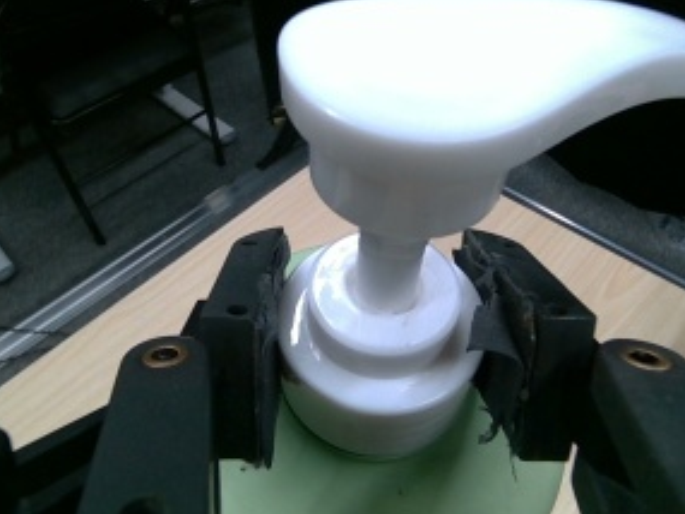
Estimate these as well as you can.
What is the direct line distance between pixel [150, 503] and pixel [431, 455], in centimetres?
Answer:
I'd say 5.7 centimetres.
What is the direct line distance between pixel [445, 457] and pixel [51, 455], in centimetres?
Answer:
I'd say 6.2 centimetres.
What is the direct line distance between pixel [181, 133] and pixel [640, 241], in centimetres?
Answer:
I'd say 139.1 centimetres.
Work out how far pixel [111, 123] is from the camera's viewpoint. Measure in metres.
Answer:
Somewhere near 1.730 metres.
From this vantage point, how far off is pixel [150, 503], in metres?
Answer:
Looks like 0.048 metres.
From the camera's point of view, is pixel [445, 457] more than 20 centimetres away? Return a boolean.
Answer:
False
